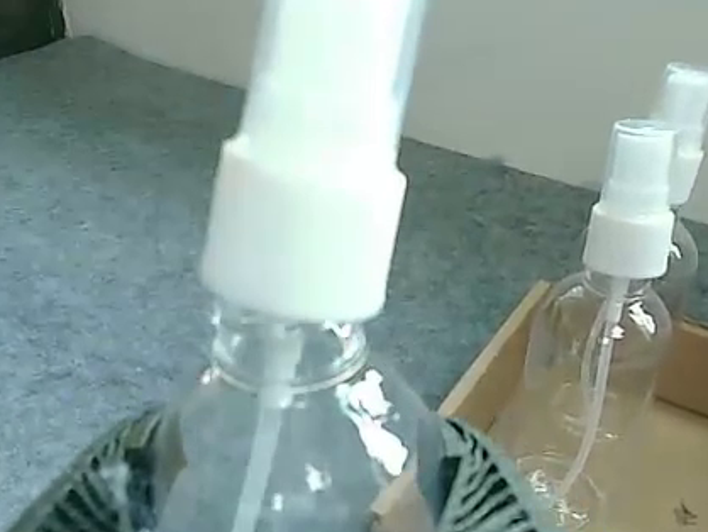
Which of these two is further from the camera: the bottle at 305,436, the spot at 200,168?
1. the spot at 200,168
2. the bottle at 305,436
1
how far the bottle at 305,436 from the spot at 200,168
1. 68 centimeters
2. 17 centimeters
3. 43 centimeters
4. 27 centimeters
3
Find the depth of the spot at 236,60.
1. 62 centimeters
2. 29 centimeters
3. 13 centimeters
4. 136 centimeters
1
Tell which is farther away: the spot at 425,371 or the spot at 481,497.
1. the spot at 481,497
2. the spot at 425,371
2
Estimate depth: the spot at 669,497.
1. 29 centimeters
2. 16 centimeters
1
